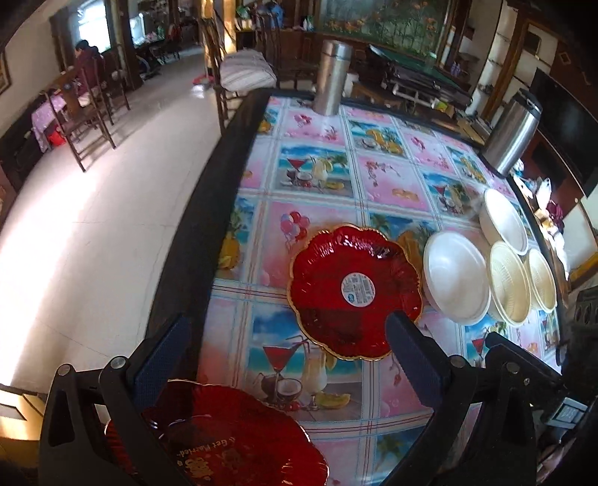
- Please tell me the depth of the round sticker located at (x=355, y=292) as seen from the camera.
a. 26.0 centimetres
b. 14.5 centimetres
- a.
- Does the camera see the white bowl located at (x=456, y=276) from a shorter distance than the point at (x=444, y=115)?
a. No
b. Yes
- b.
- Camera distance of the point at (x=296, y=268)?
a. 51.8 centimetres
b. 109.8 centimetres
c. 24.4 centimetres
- c.
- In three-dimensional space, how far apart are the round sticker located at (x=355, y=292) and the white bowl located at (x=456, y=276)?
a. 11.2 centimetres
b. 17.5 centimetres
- b.
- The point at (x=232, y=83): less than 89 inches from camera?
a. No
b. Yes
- b.
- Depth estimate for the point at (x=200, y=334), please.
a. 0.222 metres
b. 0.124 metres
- a.
